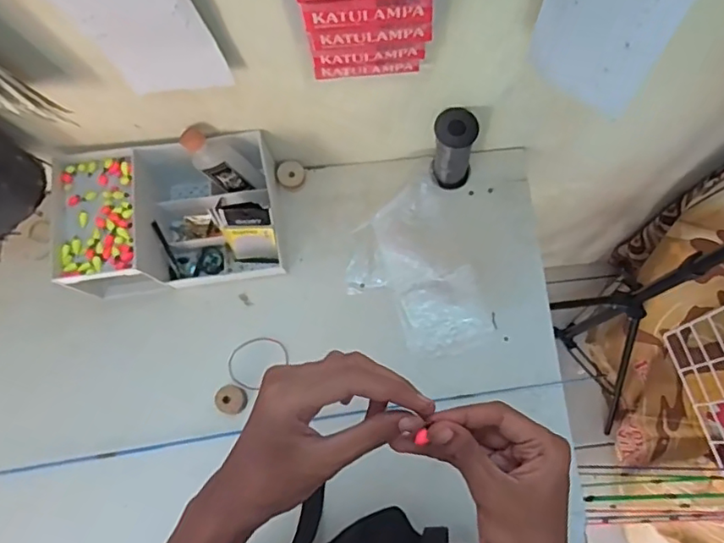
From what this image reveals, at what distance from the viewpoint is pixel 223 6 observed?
18.70 inches

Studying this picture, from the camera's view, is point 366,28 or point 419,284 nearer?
point 366,28

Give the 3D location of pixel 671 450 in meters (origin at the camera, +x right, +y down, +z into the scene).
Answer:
(0.579, 0.336, 1.010)

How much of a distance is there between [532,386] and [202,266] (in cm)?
42.3

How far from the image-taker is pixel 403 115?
0.629 meters

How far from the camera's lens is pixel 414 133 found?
0.666 m

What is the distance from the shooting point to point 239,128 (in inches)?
25.37

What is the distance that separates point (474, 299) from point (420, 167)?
184mm

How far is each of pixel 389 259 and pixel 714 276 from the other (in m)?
0.562

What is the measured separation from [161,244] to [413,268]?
11.62 inches

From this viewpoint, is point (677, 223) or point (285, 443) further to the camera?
point (677, 223)

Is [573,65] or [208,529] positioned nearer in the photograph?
[208,529]

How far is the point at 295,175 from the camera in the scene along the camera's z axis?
725 millimetres

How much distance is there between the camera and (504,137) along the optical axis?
27.37 inches

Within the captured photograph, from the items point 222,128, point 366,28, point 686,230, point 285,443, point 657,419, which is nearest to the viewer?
point 285,443

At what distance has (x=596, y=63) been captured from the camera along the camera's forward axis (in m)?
0.443

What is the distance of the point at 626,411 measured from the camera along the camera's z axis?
1.182 meters

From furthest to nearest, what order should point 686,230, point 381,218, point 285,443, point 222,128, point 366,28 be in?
point 686,230 > point 381,218 > point 222,128 > point 366,28 > point 285,443

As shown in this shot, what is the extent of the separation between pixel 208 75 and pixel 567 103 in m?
0.403

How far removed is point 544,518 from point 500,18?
1.323 feet

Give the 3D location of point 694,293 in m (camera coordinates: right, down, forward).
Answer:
(0.572, 0.039, 0.925)

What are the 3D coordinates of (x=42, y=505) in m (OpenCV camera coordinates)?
(-0.361, 0.266, 0.684)

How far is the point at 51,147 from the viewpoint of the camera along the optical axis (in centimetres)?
66.6
